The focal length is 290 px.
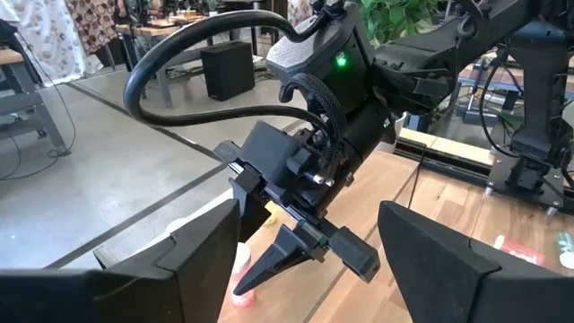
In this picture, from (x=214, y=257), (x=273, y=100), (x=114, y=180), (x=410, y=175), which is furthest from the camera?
(x=273, y=100)

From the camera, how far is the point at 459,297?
67 millimetres

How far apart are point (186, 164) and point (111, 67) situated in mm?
3414

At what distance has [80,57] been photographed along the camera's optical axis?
4.124 metres

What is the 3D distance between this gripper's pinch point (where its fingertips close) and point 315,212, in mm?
152

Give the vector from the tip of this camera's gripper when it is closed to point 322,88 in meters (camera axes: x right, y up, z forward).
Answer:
(0.014, 0.072, 0.095)

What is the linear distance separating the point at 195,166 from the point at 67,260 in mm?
1012

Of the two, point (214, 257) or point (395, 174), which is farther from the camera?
point (395, 174)

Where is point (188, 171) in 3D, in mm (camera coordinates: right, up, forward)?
(-775, -61, 2252)

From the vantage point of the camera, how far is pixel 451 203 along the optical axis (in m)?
0.598

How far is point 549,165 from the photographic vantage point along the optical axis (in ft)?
1.795

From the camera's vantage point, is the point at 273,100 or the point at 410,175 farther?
the point at 273,100

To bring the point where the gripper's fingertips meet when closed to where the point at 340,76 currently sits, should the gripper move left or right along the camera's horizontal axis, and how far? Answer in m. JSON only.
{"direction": "right", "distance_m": 0.028}

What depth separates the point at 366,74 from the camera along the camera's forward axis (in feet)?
0.754

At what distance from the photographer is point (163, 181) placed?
7.041 feet

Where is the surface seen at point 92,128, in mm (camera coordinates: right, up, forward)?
(-2009, 361, 2952)

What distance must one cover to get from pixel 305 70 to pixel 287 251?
15.2cm

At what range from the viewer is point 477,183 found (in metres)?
0.639

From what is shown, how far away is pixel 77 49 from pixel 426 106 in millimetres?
5180

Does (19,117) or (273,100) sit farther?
(273,100)

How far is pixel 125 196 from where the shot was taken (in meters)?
2.014

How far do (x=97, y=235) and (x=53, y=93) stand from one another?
328.7 centimetres

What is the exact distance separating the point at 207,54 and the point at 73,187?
6.326 feet

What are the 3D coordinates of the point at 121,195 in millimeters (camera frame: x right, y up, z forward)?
(-1173, -219, 2025)

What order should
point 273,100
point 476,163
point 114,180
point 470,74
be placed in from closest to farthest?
1. point 476,163
2. point 470,74
3. point 114,180
4. point 273,100

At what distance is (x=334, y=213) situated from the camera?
369 mm

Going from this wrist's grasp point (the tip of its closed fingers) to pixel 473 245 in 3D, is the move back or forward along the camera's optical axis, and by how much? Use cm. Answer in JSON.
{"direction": "back", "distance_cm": 3.8}
